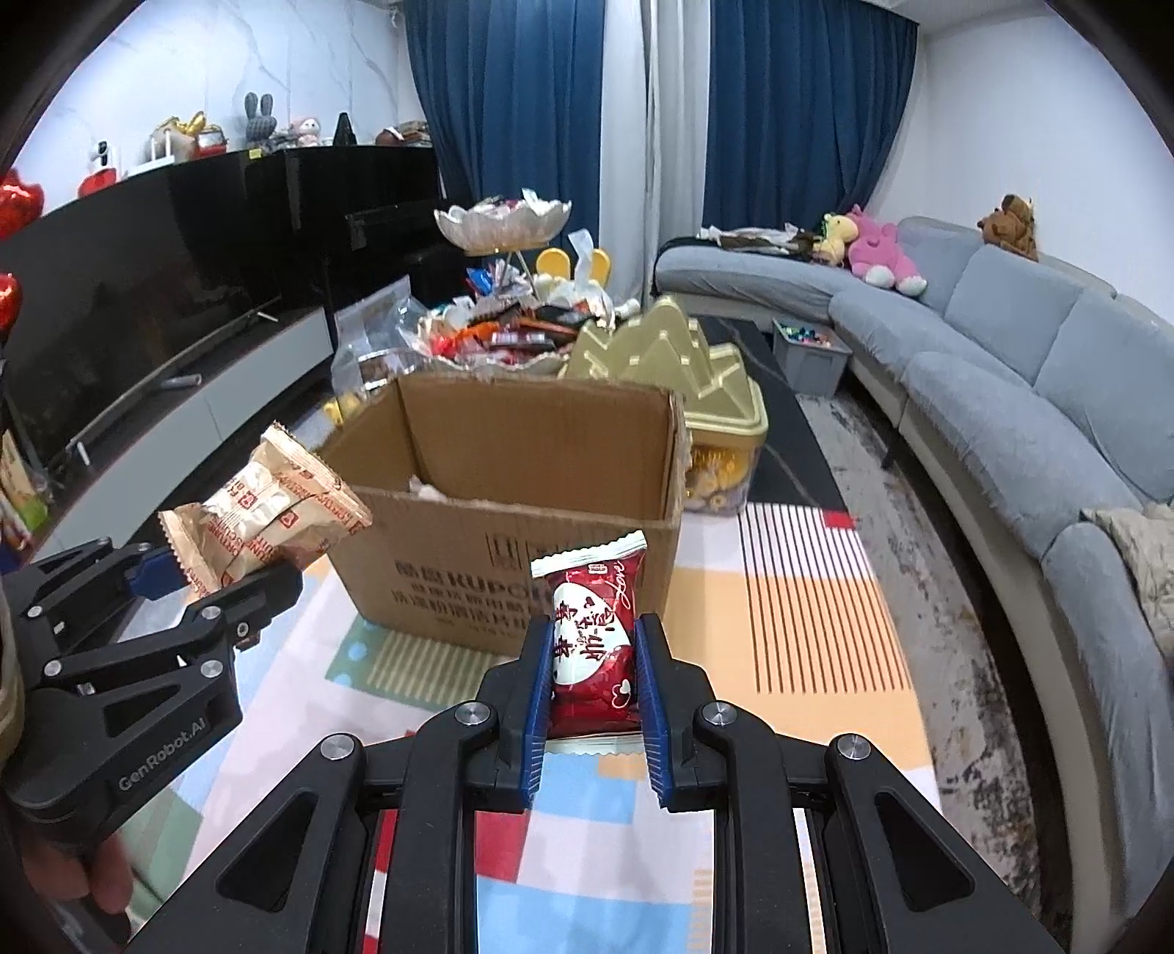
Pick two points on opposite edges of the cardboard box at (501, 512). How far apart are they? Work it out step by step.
Actual size ≈ 20.6 cm
Edge pixels: (492, 651), (510, 376)
Size in pixels = √((510 − 492)² + (651 − 376)²) = 276 px
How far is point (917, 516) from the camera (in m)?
1.030
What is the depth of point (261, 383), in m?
1.180
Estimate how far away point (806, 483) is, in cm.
48.5
